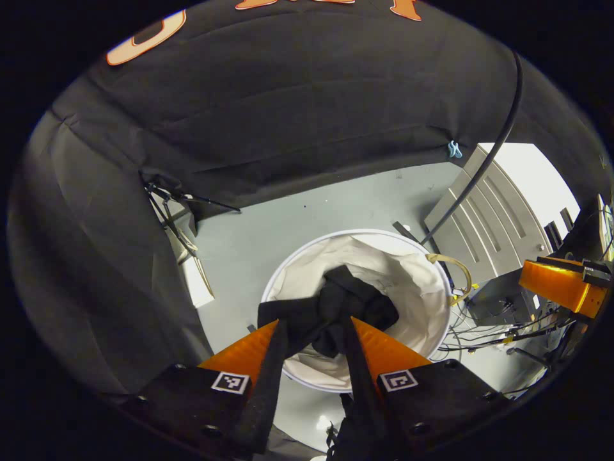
I need to know which is nearer the camera, the surface at (220, 307) or the surface at (348, 91).
the surface at (348, 91)

The surface at (335, 184) is less than 1700mm from camera, true?
Yes.

As seen in the photo, which lies farther from the camera: the surface at (239, 156) or the surface at (201, 125)?
The surface at (239, 156), it's more distant.

Check whether the surface at (389, 153) lies at a greater depth than the surface at (397, 111).
Yes.

